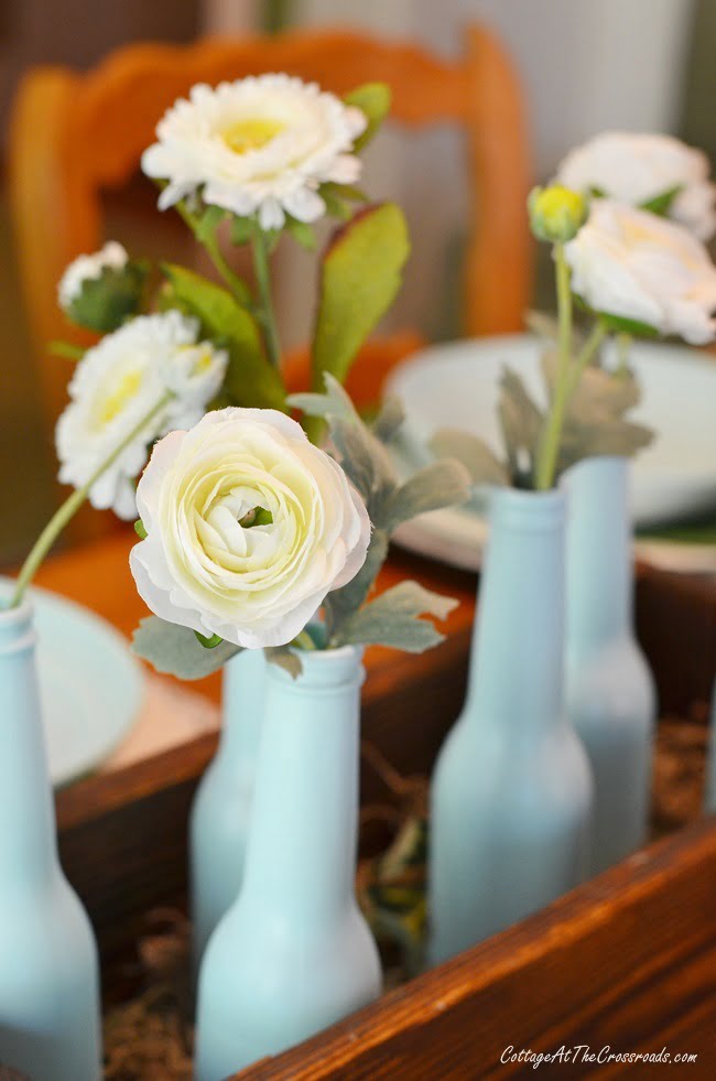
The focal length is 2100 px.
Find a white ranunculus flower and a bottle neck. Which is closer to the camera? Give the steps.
White ranunculus flower: at (236, 553), depth ≈ 62.6 cm
Bottle neck: at (307, 790), depth ≈ 72.3 cm
Depths: 62.6 < 72.3
Answer: white ranunculus flower
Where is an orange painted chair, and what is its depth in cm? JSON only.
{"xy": [147, 79], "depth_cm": 159.8}
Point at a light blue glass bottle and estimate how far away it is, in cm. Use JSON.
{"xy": [511, 744], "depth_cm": 84.4}
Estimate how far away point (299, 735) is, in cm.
71.8
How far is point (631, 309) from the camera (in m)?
0.755
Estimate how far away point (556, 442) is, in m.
0.825
